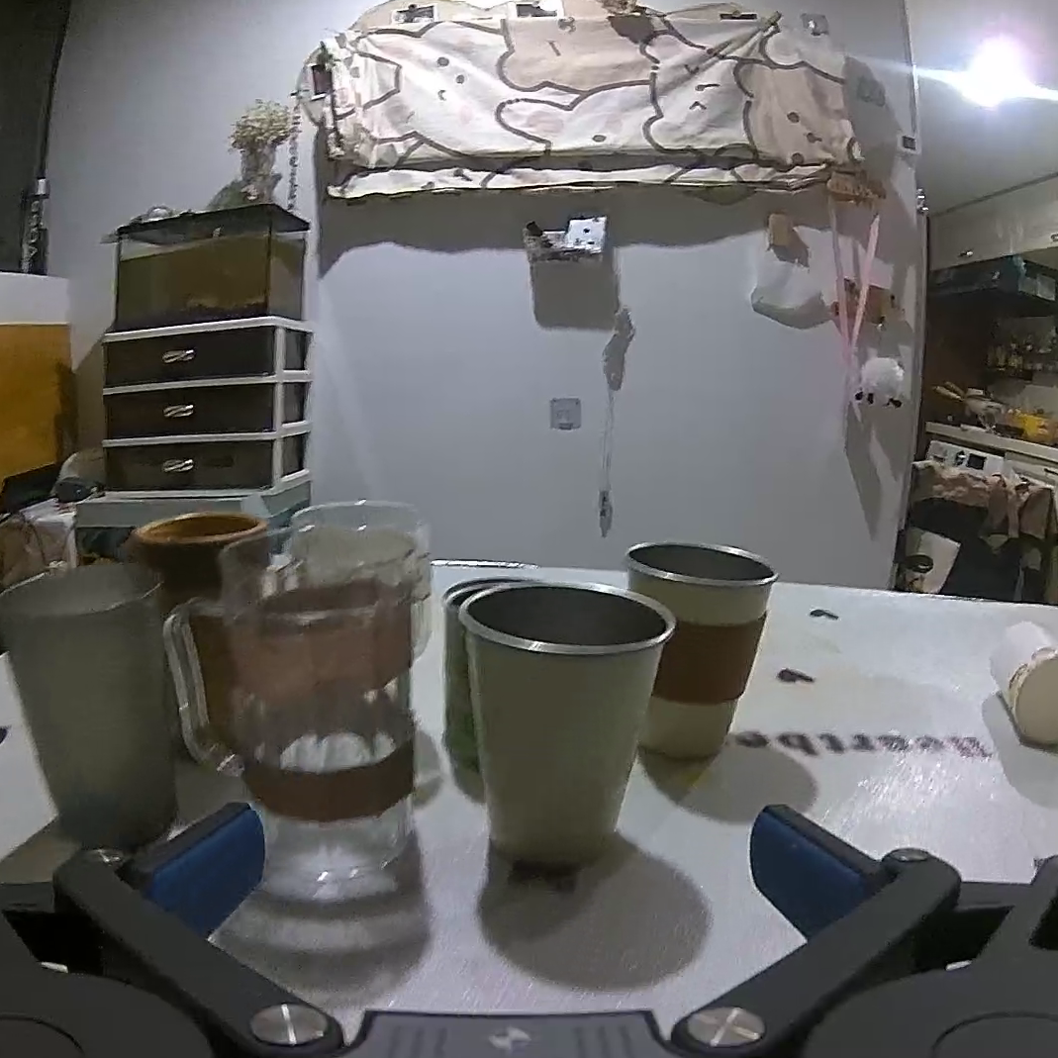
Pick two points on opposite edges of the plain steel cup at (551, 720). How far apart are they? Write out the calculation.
Actual size ≈ 12.9 cm
Edge pixels: (536, 874), (565, 582)
Size in the image = √((565 − 536)² + (874 − 582)²) = 293 px
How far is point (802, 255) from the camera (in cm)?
113.1
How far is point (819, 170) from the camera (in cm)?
103.6
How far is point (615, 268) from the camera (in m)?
1.183
